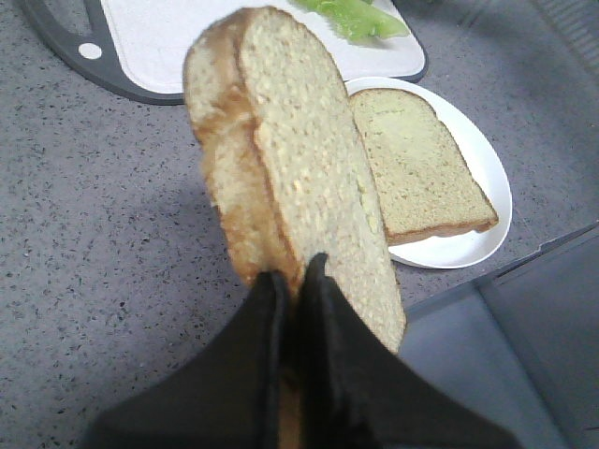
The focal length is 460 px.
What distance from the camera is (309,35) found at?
6.71 inches

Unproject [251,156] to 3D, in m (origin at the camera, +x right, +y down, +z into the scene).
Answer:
(-0.013, -0.012, 0.117)

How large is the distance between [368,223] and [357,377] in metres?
0.12

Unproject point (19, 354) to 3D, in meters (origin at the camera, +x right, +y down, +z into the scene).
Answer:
(-0.144, 0.077, 0.236)

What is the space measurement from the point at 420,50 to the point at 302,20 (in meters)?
0.13

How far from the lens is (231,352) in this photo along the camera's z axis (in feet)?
0.27

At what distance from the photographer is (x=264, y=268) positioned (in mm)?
120

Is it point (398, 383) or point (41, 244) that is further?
point (41, 244)

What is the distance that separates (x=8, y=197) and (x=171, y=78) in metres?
0.14

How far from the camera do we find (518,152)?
466 mm

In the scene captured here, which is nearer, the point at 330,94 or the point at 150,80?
the point at 330,94

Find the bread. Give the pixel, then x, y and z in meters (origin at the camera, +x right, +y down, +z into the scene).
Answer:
[290,167], at (-0.003, -0.010, 0.130)

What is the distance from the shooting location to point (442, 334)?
1300 millimetres

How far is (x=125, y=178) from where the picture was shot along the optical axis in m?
0.30

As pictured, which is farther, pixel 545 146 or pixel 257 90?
pixel 545 146

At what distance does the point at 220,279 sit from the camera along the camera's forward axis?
292mm

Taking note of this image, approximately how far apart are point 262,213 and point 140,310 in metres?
0.18

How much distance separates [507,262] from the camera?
38.3 centimetres
